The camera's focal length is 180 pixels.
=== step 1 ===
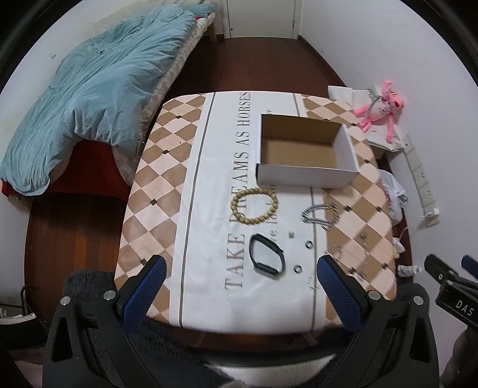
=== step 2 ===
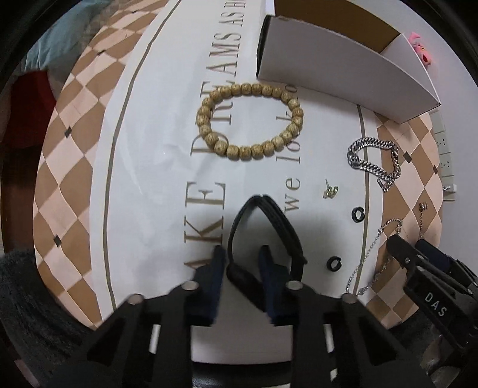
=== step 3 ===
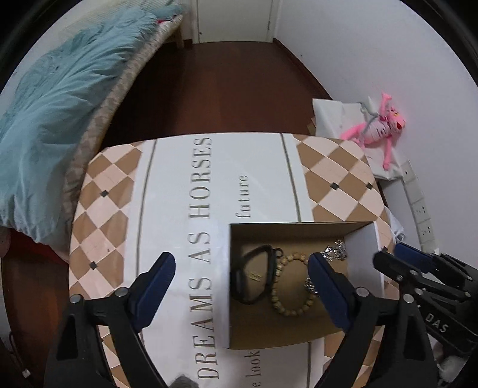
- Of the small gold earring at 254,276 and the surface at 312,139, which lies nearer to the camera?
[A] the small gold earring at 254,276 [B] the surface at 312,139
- A
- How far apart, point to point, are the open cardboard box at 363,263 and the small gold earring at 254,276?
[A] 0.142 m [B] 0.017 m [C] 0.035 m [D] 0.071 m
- A
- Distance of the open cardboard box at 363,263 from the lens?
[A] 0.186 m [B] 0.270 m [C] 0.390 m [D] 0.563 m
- A
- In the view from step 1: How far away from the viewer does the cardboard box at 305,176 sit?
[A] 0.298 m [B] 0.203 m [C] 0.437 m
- A
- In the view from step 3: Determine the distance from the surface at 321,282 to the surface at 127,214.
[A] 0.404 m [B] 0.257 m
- B
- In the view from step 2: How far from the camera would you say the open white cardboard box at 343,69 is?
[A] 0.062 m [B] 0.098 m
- B
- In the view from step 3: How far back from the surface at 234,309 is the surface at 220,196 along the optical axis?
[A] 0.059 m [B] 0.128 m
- A
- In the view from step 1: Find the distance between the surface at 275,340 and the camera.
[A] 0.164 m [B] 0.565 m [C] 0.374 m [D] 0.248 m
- B
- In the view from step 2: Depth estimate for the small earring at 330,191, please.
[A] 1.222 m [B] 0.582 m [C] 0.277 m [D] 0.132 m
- D
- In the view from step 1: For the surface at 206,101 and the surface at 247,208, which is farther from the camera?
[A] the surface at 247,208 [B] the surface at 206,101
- B
